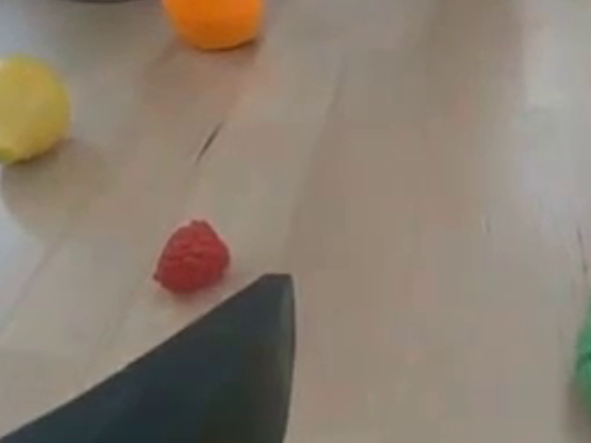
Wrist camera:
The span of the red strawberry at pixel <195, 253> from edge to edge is 2.7 centimeters.
